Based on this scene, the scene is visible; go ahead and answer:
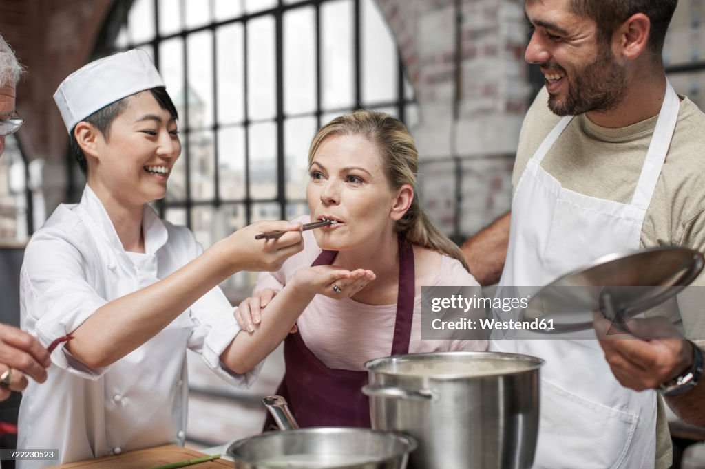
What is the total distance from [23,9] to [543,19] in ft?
22.0

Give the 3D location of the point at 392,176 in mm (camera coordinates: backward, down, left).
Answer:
(-1598, -127, -88)

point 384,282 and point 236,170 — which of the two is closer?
point 384,282

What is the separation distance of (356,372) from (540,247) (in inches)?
18.9

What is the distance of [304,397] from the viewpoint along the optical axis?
162 centimetres

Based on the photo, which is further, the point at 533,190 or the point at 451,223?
the point at 451,223

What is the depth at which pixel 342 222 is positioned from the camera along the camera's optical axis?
1.49m

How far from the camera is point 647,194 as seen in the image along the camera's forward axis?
1.40 metres

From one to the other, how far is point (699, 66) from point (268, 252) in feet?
8.33

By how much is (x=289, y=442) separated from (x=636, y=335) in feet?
1.75

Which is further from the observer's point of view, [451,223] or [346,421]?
[451,223]

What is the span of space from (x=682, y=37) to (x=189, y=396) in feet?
12.0

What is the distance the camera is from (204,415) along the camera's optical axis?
4.64 m

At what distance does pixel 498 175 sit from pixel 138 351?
2.31m

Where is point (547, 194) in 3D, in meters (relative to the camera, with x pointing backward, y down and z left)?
(-1.60, -0.09, -0.43)

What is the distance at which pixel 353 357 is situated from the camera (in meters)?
1.61

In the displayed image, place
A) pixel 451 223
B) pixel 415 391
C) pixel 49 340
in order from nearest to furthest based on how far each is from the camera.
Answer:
pixel 415 391 < pixel 49 340 < pixel 451 223

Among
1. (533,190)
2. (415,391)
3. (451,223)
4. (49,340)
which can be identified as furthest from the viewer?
(451,223)

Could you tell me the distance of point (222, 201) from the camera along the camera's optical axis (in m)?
5.71

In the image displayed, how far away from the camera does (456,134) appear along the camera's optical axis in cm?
363

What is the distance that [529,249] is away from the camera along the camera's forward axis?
163cm

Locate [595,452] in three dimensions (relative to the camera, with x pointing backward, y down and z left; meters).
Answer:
(-1.47, 0.44, -0.49)

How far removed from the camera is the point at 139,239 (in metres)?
1.74
